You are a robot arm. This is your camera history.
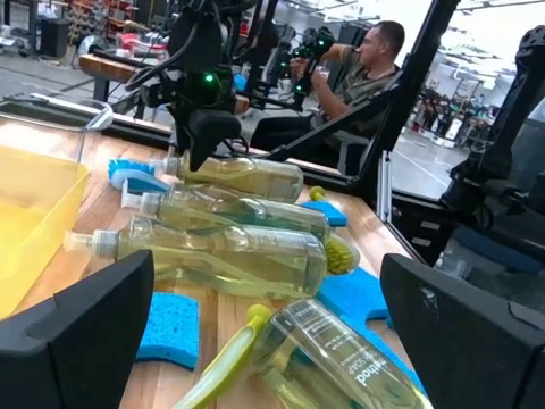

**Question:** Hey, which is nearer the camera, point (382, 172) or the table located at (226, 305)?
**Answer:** the table located at (226, 305)

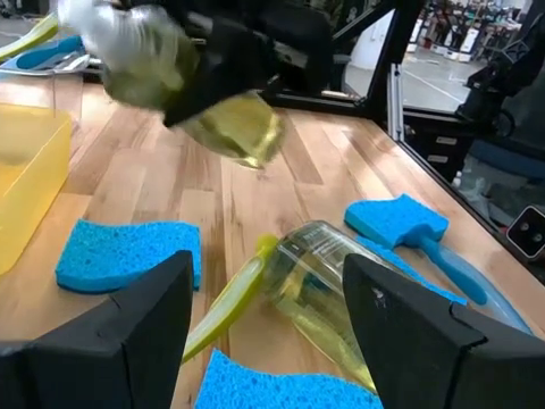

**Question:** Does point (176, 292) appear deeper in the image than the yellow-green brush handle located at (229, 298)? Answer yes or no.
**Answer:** no

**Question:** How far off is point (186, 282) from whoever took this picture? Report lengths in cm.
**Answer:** approx. 9.1 cm

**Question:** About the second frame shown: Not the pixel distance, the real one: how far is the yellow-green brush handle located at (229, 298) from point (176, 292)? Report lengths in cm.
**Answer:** approx. 20.6 cm

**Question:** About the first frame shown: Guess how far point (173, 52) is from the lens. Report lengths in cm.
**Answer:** approx. 42.0 cm

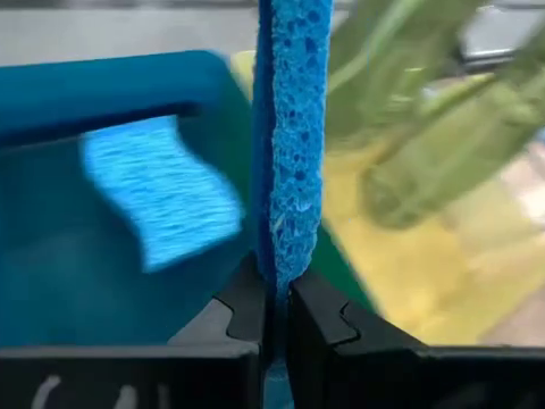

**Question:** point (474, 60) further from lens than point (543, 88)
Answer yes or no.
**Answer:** yes

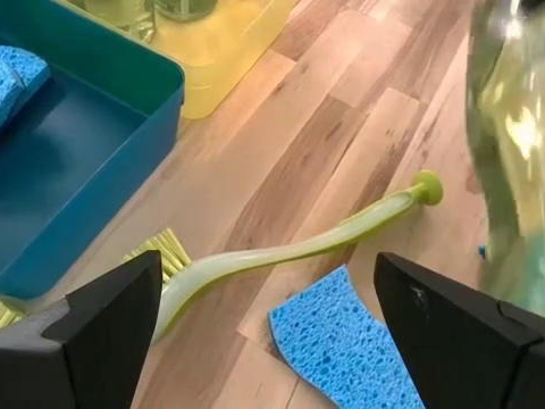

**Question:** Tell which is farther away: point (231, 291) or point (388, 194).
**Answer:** point (388, 194)

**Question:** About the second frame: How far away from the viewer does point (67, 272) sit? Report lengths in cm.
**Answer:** approx. 26.5 cm

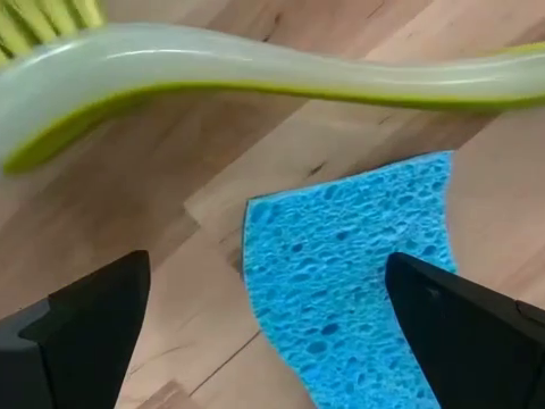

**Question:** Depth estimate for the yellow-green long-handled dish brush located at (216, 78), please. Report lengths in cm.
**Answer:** approx. 9.4 cm

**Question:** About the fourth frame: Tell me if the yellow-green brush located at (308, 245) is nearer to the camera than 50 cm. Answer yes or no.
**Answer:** yes

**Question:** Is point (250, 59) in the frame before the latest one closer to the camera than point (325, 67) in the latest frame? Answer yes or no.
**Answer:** no

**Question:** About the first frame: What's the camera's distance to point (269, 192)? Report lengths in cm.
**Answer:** approx. 56.6 cm

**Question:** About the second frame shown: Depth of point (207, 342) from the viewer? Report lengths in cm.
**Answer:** approx. 25.3 cm

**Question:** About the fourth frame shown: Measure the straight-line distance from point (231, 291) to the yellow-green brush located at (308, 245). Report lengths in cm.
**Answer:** approx. 6.5 cm

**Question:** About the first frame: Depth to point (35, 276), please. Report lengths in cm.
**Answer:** approx. 31.4 cm

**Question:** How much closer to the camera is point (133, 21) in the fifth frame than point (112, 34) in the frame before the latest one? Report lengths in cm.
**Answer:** 15.5 cm

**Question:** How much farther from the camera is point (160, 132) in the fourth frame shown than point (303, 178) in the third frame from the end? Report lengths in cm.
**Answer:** 17.3 cm

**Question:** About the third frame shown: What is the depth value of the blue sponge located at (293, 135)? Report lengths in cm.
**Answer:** approx. 7.9 cm

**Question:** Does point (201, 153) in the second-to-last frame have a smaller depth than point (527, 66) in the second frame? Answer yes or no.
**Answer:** yes

